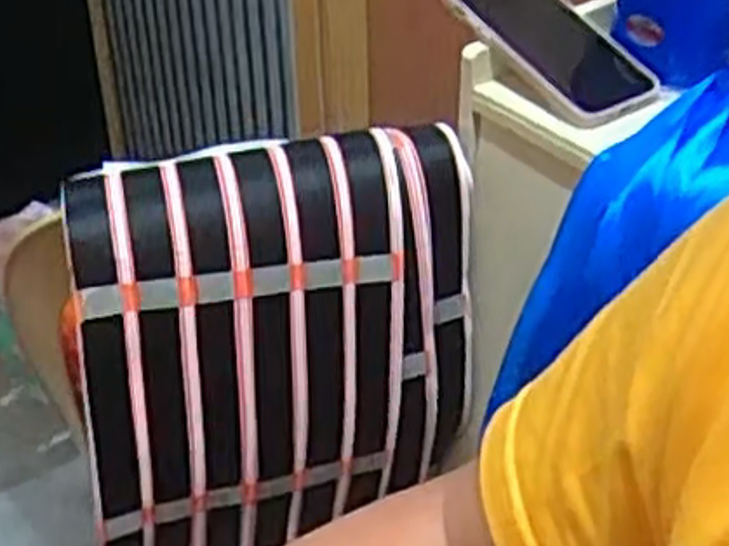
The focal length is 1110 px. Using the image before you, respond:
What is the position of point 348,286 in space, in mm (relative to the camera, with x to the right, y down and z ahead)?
(-10, 8, 722)

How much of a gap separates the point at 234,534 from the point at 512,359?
242mm

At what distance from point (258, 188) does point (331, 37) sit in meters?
0.94

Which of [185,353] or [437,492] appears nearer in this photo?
[437,492]

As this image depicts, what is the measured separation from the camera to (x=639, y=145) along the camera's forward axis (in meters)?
0.64

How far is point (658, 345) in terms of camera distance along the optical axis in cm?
30.7

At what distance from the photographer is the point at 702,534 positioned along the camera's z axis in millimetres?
268

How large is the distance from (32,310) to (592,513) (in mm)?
605

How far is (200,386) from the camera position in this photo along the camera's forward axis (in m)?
0.73

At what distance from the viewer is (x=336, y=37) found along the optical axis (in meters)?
1.62

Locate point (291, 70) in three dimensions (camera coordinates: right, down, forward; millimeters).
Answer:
(-109, -303, 1655)

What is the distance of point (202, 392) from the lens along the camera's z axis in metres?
0.73

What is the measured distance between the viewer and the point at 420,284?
2.453ft

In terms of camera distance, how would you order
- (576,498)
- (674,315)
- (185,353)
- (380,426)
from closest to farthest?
(674,315)
(576,498)
(185,353)
(380,426)

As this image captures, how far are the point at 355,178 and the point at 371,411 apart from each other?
0.548 feet

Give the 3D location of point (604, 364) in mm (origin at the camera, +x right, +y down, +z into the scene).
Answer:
(76, 29, 355)

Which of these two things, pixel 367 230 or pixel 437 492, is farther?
pixel 367 230

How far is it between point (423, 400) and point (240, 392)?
0.14 metres

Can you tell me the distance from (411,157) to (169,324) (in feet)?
0.62

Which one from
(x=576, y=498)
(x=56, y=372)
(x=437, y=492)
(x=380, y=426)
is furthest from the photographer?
(x=56, y=372)

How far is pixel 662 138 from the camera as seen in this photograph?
63.5 centimetres

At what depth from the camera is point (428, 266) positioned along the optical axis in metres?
0.75

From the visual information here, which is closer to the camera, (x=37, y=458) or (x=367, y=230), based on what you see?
(x=367, y=230)
